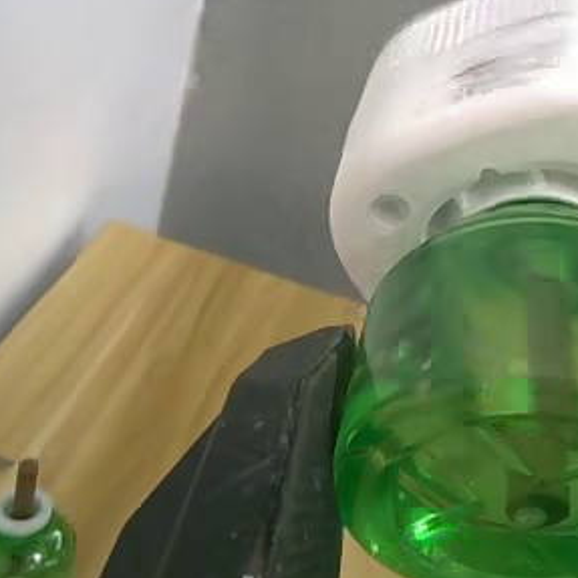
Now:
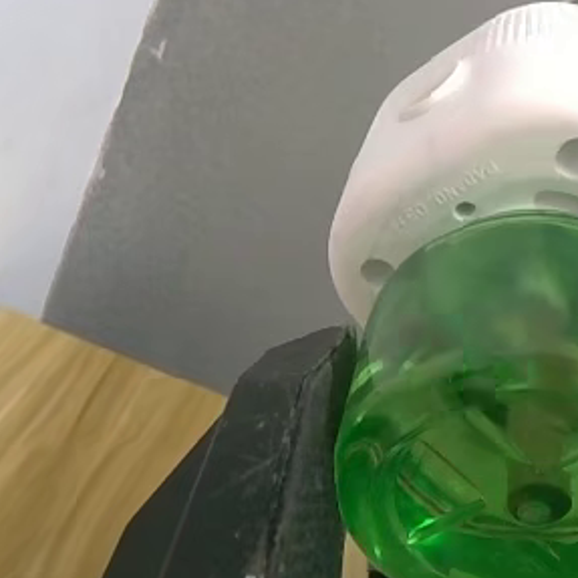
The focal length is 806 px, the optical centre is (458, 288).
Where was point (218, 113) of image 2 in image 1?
[300, 7]
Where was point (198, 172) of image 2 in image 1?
[287, 71]
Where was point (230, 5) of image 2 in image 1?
out of view
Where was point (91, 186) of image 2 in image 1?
[187, 95]
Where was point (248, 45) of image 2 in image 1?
out of view
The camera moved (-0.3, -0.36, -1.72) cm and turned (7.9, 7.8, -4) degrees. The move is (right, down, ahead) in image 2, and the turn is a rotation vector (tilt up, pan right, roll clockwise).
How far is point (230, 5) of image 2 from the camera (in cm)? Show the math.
In image 1: out of view, so can't triangulate
Depth by eye ≈ 65.6 cm
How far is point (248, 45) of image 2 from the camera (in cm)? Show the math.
In image 1: out of view, so can't triangulate
Depth by eye ≈ 66.1 cm
